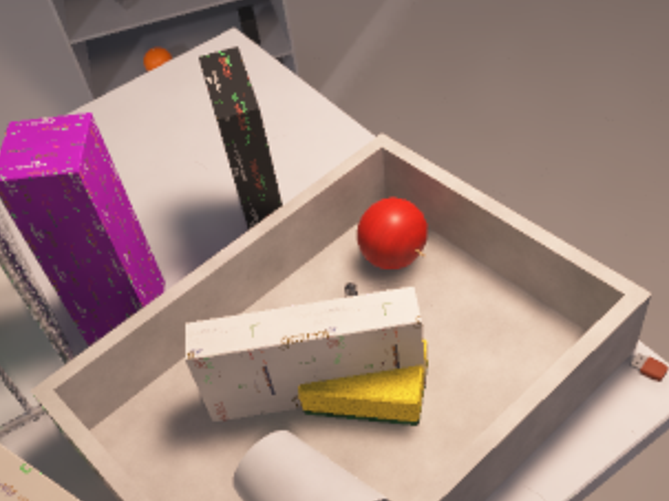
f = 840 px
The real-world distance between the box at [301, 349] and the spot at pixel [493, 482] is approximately 17.8 cm.
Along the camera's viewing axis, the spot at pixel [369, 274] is 80.5 cm out.
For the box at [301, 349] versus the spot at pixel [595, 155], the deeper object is the spot at pixel [595, 155].
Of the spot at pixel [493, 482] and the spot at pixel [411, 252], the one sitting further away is the spot at pixel [411, 252].
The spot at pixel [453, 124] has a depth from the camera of 219.2 cm.
